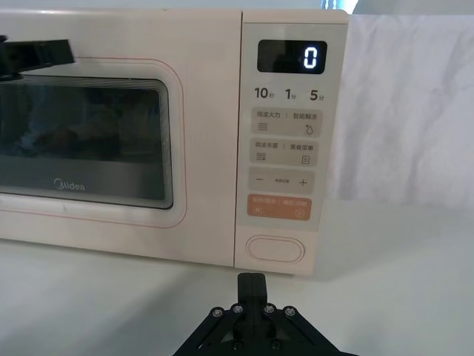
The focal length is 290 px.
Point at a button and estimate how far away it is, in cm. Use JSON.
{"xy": [264, 248], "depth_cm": 29.0}
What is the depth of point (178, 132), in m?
0.26
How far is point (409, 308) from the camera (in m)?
0.28
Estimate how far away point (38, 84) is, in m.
0.27
